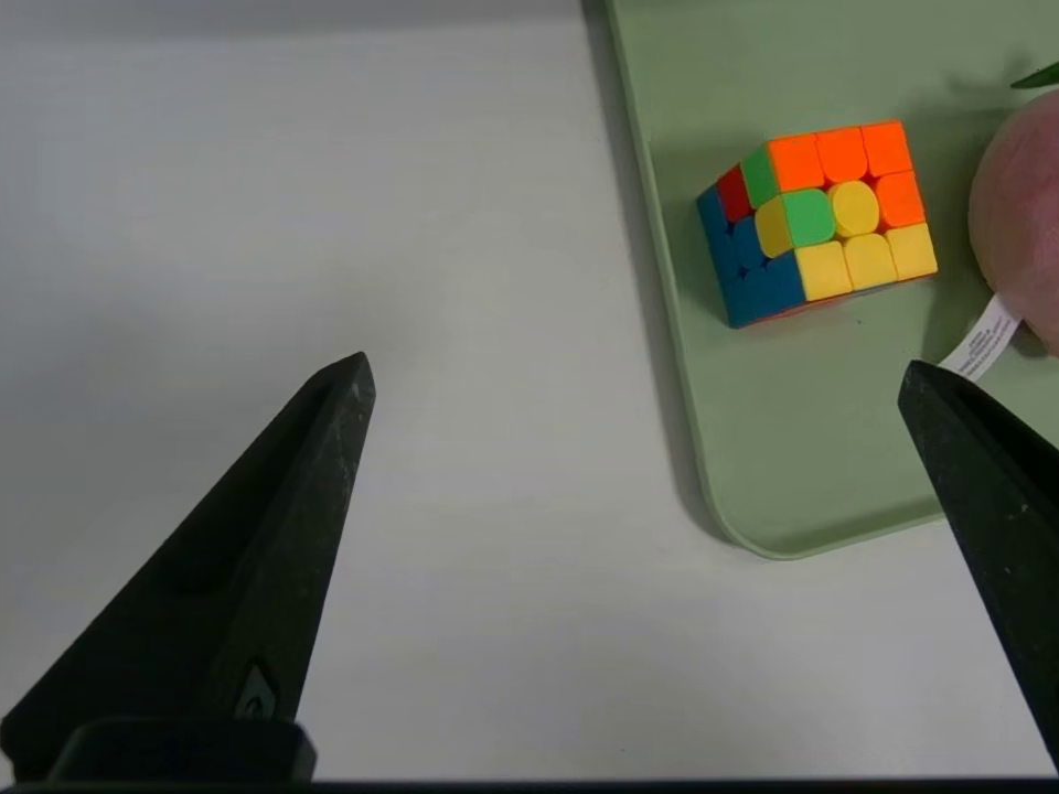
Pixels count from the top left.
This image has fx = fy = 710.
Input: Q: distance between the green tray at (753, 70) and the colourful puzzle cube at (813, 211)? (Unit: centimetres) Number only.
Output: 9.8
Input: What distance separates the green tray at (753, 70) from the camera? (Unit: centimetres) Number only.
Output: 29.7
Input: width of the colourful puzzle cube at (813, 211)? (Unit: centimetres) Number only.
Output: 7.5
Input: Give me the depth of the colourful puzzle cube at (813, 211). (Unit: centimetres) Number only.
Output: 23.5
